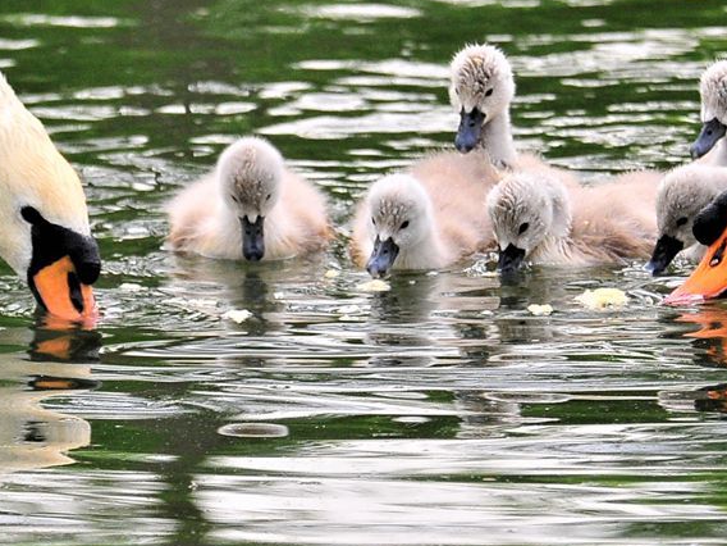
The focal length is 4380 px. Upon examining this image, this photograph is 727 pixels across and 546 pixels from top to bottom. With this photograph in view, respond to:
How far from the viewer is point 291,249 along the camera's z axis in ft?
63.1

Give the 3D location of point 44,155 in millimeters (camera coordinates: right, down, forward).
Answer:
(-1102, -404, 15114)

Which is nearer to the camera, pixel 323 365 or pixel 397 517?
pixel 397 517

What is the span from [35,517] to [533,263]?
744 centimetres

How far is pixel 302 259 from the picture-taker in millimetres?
19314

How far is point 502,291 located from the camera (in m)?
17.7

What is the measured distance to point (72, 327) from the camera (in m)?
15.8

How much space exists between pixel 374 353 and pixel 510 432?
2.37 meters

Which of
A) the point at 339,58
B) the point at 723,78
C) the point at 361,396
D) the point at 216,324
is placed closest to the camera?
the point at 361,396

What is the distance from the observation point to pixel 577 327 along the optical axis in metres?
16.0

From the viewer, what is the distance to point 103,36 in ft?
86.4

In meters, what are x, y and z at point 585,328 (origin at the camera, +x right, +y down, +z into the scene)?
(0.81, 0.20, 15.89)

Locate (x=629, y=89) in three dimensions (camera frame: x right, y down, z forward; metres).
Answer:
(1.41, -0.98, 23.24)

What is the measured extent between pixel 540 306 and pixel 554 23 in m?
9.44

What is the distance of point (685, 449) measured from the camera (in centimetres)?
1236

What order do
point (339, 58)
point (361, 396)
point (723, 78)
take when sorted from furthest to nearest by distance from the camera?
point (339, 58)
point (723, 78)
point (361, 396)

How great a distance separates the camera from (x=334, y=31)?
26093 mm

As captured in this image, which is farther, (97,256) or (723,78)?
(723,78)

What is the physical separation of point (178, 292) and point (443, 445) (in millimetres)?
5130

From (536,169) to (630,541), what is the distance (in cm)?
899

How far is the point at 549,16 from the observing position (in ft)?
86.9

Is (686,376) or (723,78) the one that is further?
(723,78)

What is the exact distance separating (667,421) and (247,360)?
236 centimetres
